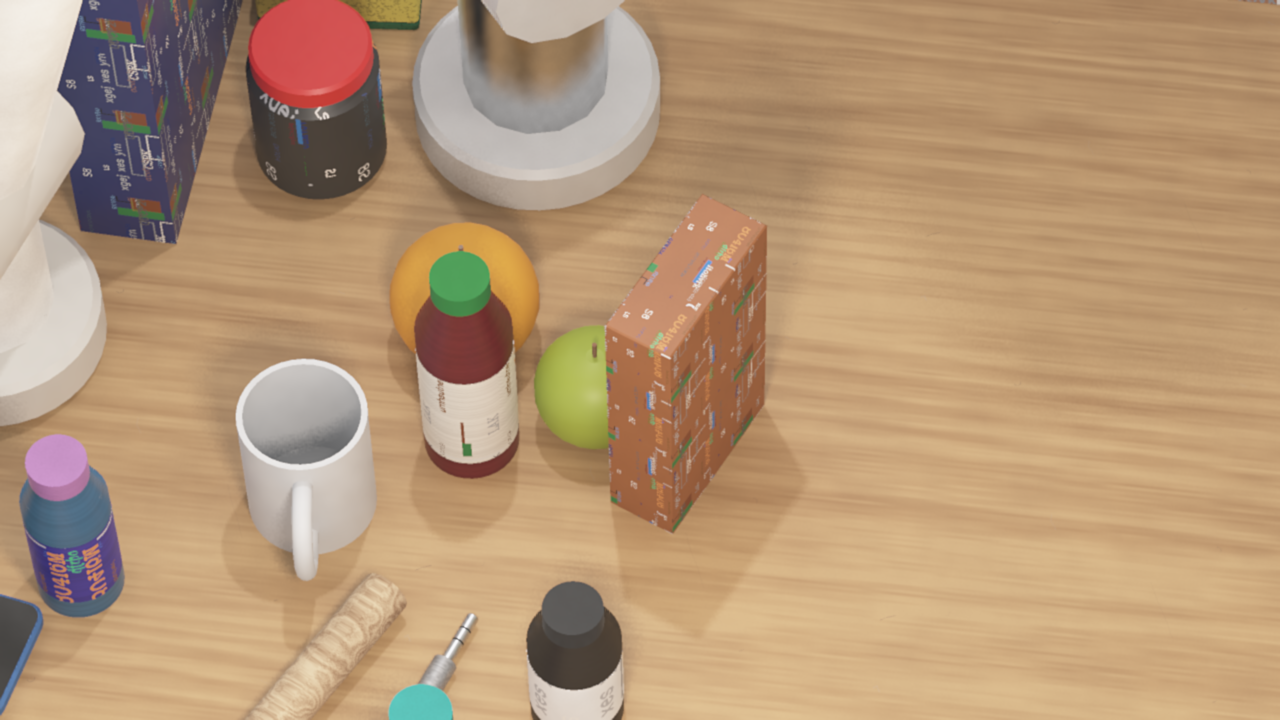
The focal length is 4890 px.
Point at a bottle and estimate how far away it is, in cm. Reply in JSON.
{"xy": [575, 657], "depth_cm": 235.0}
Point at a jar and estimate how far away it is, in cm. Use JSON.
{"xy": [316, 98], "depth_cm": 251.9}
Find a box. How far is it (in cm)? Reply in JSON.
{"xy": [686, 363], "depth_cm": 236.9}
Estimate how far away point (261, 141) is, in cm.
257.1
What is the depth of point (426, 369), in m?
2.429
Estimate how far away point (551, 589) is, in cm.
235.0
